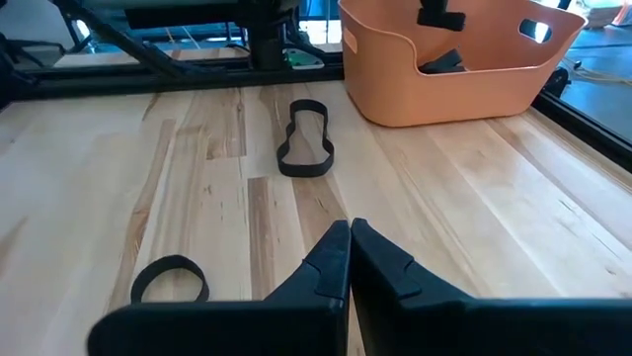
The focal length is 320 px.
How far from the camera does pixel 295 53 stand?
525 millimetres

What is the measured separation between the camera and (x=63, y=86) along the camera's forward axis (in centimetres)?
44.7

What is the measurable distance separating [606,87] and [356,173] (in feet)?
10.44

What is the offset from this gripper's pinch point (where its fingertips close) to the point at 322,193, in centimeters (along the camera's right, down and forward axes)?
(-1.0, -0.4, 20.3)

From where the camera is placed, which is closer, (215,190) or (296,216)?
(296,216)

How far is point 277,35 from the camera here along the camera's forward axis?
463 mm

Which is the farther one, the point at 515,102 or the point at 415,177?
the point at 515,102

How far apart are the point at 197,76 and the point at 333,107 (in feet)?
0.68

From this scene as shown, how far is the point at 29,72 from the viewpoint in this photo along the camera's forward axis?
17.59 inches

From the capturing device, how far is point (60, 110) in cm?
42.7

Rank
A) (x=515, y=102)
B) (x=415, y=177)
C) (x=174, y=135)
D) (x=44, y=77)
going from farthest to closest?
(x=44, y=77) → (x=515, y=102) → (x=174, y=135) → (x=415, y=177)

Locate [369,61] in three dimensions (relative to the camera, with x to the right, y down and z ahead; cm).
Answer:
(5.3, -12.9, 35.5)

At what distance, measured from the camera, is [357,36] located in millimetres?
357

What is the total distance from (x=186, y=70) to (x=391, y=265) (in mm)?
481

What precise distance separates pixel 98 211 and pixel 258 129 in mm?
189

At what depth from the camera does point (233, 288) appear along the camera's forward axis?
0.765 feet

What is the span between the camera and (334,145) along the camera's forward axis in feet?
1.23

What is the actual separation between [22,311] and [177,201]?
0.13 metres

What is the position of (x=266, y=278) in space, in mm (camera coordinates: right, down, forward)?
(-42, 75, 240)

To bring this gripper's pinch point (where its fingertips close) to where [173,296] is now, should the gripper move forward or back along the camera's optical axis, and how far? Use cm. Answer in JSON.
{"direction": "forward", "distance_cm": 11.8}

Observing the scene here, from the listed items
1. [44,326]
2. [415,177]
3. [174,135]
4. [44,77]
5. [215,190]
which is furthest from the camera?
[44,77]

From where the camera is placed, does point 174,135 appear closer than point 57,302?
No

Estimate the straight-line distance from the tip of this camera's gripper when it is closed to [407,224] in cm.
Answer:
18.8

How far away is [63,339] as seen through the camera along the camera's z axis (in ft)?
0.67

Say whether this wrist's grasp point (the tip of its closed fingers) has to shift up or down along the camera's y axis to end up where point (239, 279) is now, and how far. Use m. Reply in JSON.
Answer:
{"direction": "down", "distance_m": 0.057}

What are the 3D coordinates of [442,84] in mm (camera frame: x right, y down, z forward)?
(136, -105, 359)

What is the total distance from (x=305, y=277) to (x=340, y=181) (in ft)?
0.86
